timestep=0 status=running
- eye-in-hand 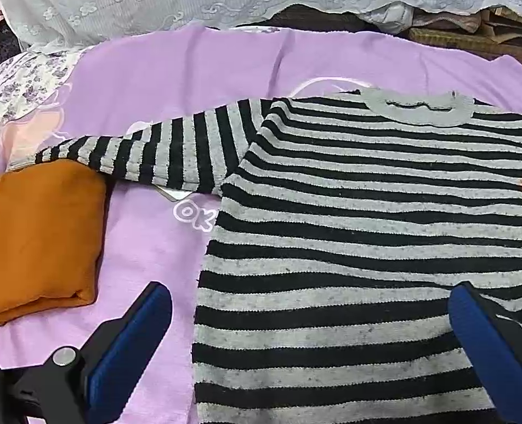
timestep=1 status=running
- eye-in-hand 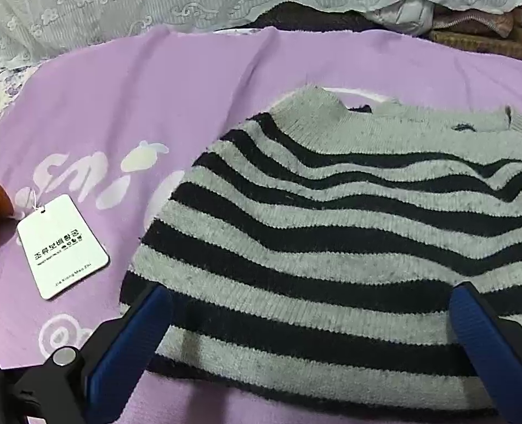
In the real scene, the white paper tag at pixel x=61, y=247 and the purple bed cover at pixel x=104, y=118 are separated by 17 cm, point to point.
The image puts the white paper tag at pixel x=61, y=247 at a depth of 18 cm.
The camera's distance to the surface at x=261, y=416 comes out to 12 cm.
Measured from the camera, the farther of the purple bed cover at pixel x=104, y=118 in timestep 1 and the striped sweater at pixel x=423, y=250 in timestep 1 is the purple bed cover.
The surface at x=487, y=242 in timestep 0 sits 24 cm from the camera.
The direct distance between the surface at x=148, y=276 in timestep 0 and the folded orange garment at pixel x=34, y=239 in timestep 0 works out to 10 cm.
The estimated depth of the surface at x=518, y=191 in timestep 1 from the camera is 16 cm.
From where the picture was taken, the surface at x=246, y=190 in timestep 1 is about 19 cm away.
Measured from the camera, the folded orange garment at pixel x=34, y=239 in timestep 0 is 23 cm away.
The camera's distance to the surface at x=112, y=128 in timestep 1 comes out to 29 cm.
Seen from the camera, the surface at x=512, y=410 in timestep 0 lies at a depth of 6 cm.
